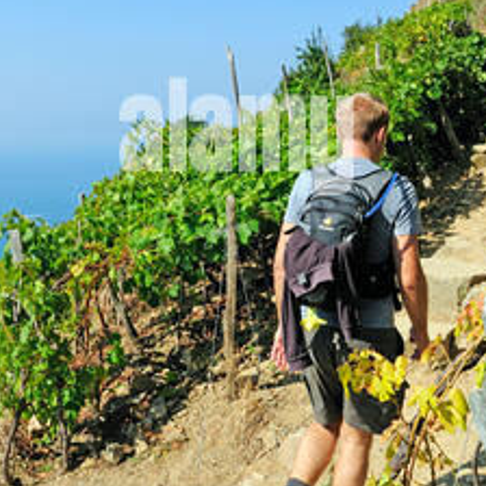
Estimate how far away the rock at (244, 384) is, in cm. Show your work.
Edges: (255, 368), (237, 398)
Real size ~ 26.6 cm
Size in pixels = sqrt((255 - 237)**2 + (398 - 368)**2) = 35 px
Focal length ~ 700 px
Depth = focal length * real size / size in pixels = 700 * 26.6 / 35 = 532.0 cm
